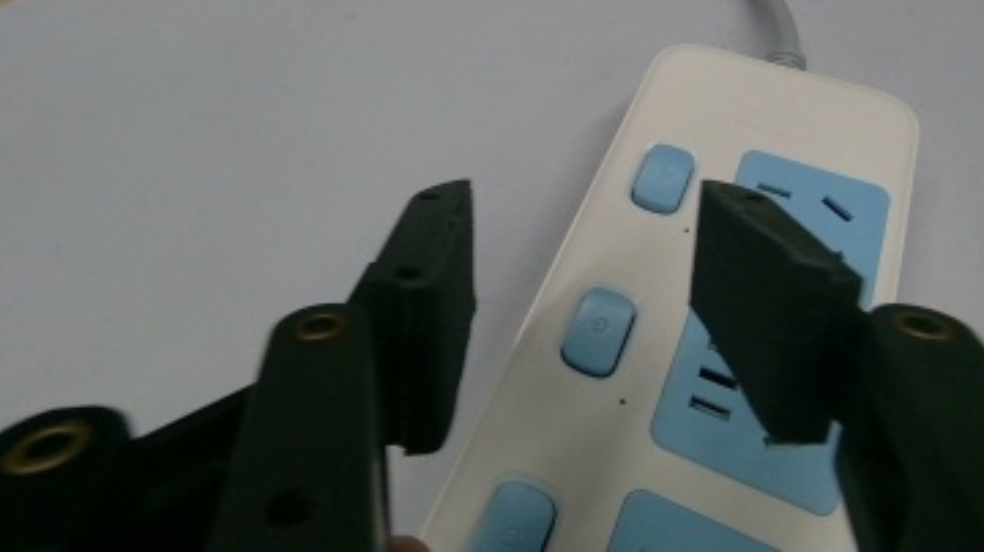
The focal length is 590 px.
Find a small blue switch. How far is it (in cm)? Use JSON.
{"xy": [597, 329], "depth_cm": 12.4}
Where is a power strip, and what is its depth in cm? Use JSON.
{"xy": [621, 463], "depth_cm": 10.9}
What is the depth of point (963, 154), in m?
0.180
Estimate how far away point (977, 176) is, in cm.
17.5
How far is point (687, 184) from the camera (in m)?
0.142
